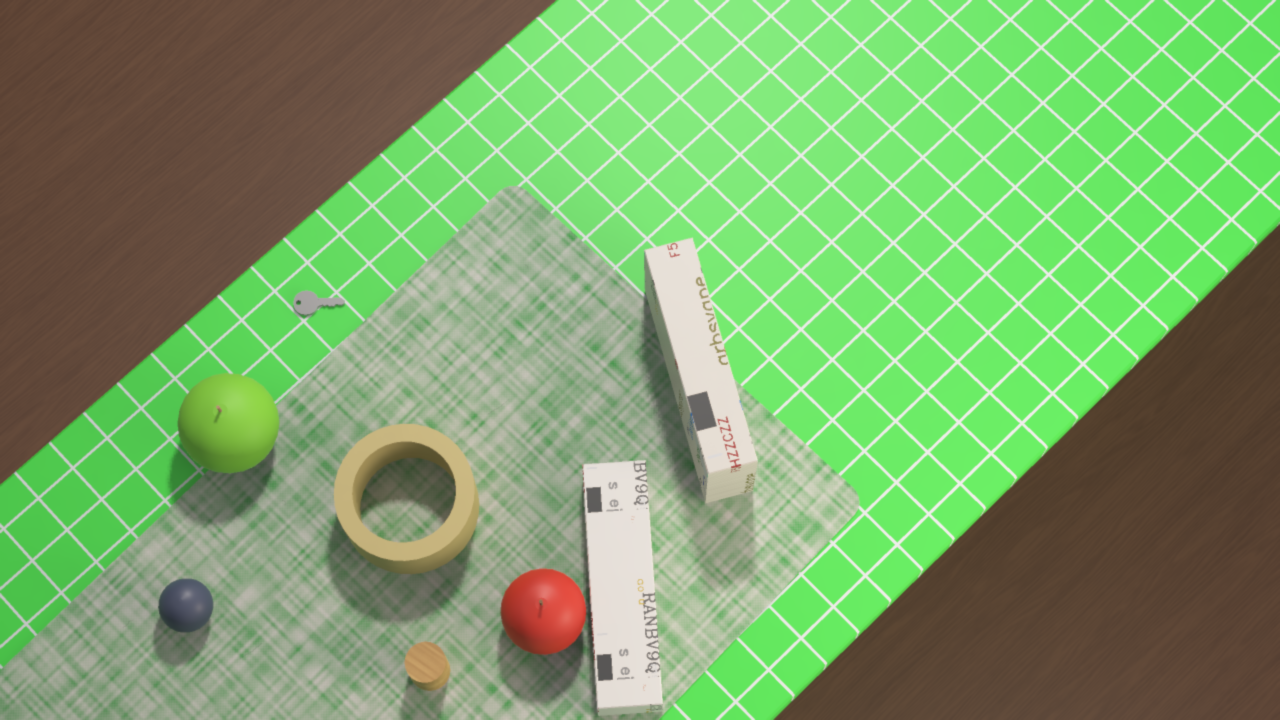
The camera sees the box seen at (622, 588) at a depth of 1.70 metres.
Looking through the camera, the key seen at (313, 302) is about 1.80 metres away.
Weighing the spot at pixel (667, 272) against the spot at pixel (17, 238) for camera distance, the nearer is the spot at pixel (667, 272).
